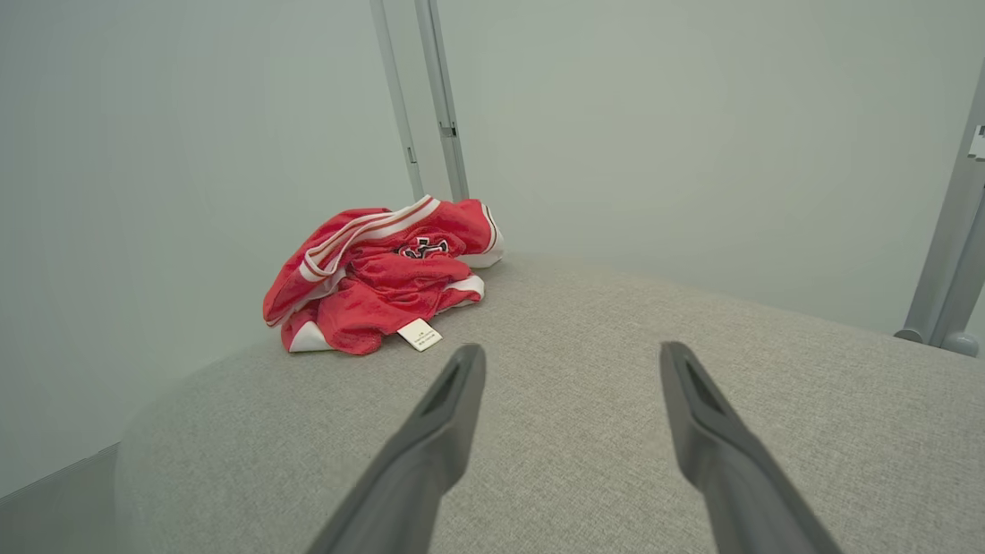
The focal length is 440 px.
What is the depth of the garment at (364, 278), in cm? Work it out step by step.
Physical span ~ 25.8 cm
Edges: (269, 324), (491, 218)
Span in pixels = sqrt((491 - 269)**2 + (324 - 218)**2) = 246 px
Depth = focal length * physical span / span in pixels = 440 * 25.8 / 246 = 46.1 cm
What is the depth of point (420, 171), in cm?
104.9
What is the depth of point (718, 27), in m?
0.616
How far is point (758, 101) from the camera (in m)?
0.623
